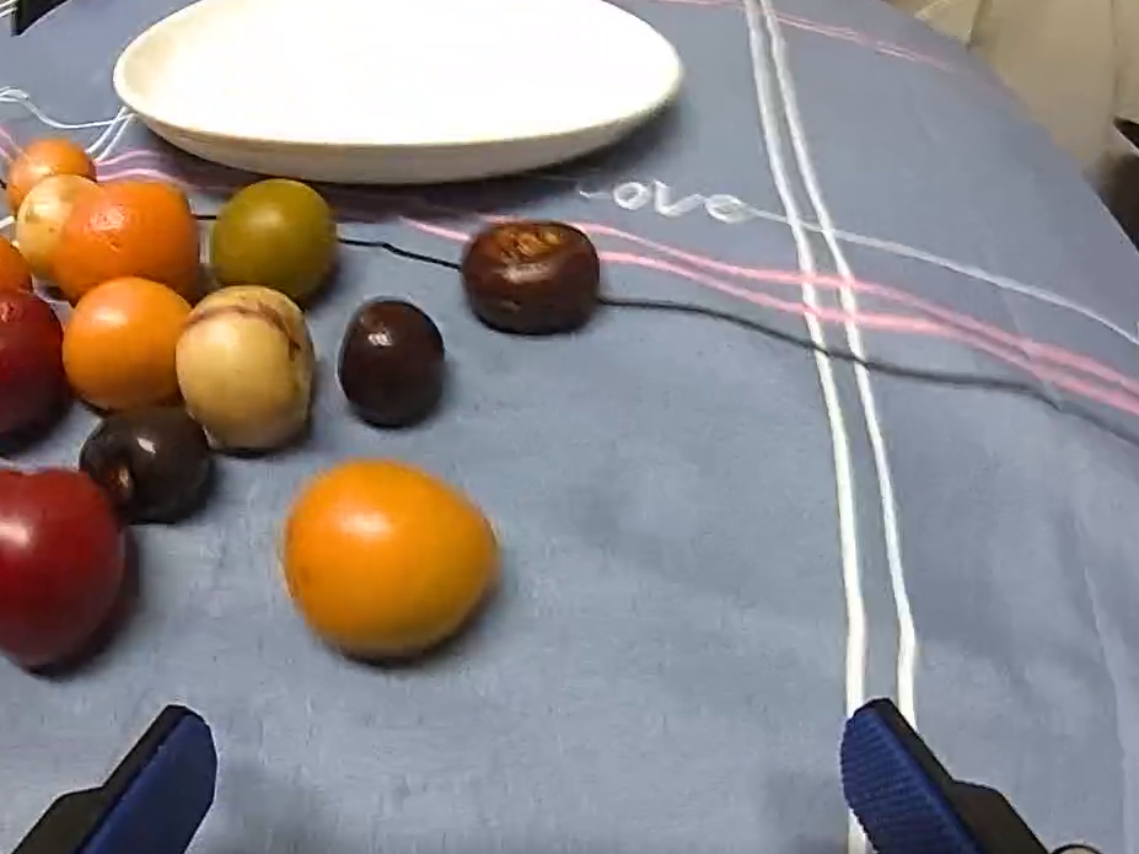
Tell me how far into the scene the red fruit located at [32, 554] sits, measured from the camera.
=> 12.1 cm.
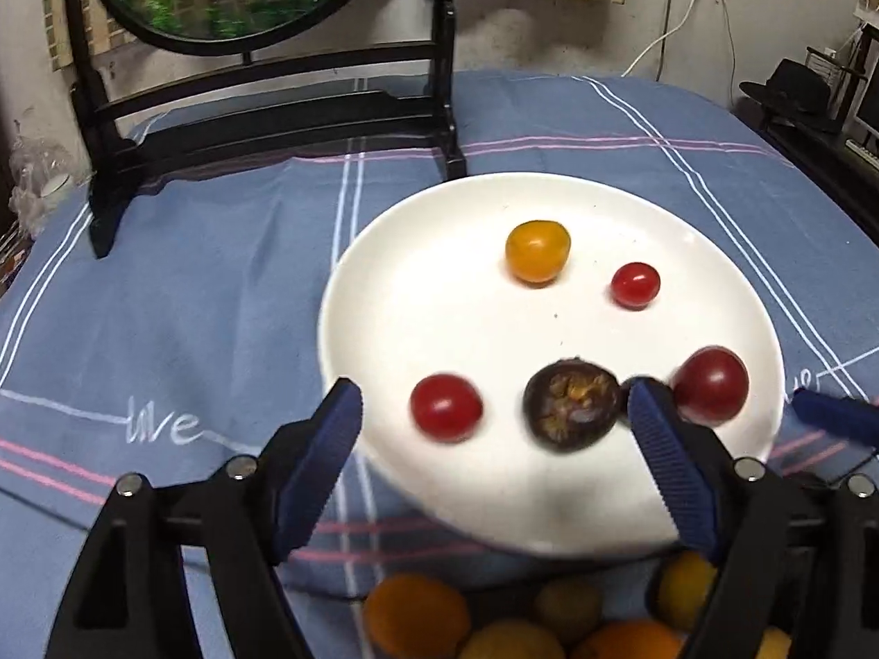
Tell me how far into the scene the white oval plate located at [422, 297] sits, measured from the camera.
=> 24.6 cm.
